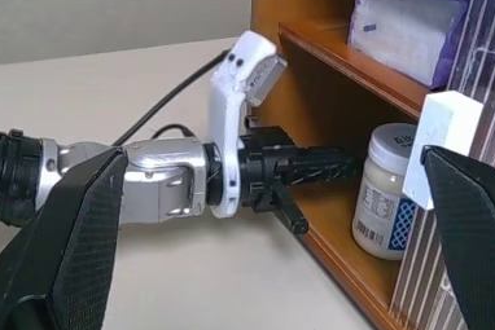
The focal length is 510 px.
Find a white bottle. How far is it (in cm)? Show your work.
Pixel: (384, 219)
Opposite edges: (375, 255), (403, 123)
Apparent span = √((403 - 375)² + (255 - 123)²) = 135 px
Physical span ≈ 9.5 cm
Depth = focal length × physical span / apparent span = 510 × 9.5 / 135 = 35.9 cm
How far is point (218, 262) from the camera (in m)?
0.390
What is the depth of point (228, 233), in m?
0.417
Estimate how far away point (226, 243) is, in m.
0.407
